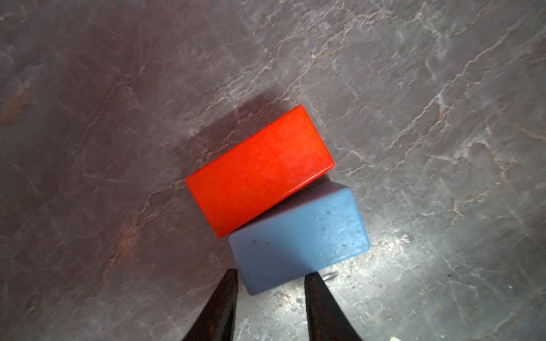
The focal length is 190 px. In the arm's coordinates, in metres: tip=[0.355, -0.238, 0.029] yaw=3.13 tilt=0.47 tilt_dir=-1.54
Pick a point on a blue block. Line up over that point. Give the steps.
Blue block: at (297, 236)
Going straight down, the gripper lands at: (271, 277)
Offset right in the picture ≈ 0.012 m
Offset up in the picture ≈ 0.023 m
Picture right, in the arm's axes = (cos(yaw), sin(yaw)) = (cos(3.13), sin(3.13)) = (-1.000, 0.012)
Picture up, in the arm's axes = (-sin(yaw), cos(yaw)) = (-0.012, -1.000)
Move = offset right × picture right + offset up × picture up = 0.012 × (-1.000, 0.012) + 0.023 × (-0.012, -1.000) = (-0.012, -0.023) m
New position = tip + move = (0.355, -0.238) + (-0.012, -0.023) = (0.343, -0.261) m
Length of the move = √((-0.012)² + (-0.023)²) = 0.026 m
Lined up already (within 0.02 m)? 0.026 ≥ 0.02, so no
